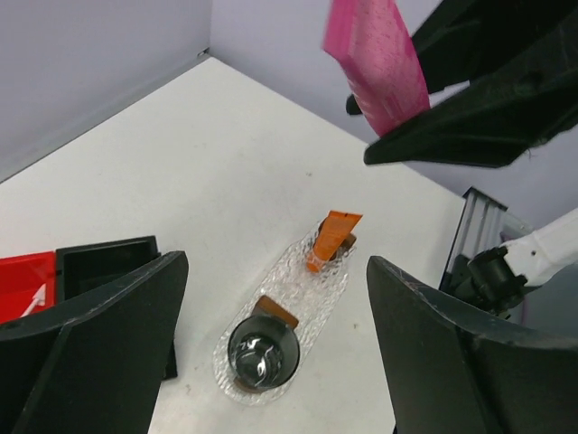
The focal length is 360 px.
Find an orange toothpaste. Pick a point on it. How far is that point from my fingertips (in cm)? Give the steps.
Where the fingertips would meet: at (275, 262), depth ≈ 14.9 cm
Orange toothpaste: at (340, 223), depth ≈ 47.2 cm
Ahead = object depth - fingertip depth = 47.2 - 14.9 = 32.3 cm
Right of the fingertips ≈ 7.5 cm
Down from the fingertips ≈ -1.4 cm
Straight-line distance = √(ahead² + right² + down²) = √(32.3² + 7.5² + (-1.4)²) = 33.2 cm
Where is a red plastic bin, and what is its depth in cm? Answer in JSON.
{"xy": [24, 275], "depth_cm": 44.5}
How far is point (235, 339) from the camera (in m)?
0.407
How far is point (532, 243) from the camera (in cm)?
48.6
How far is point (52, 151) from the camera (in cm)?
61.7
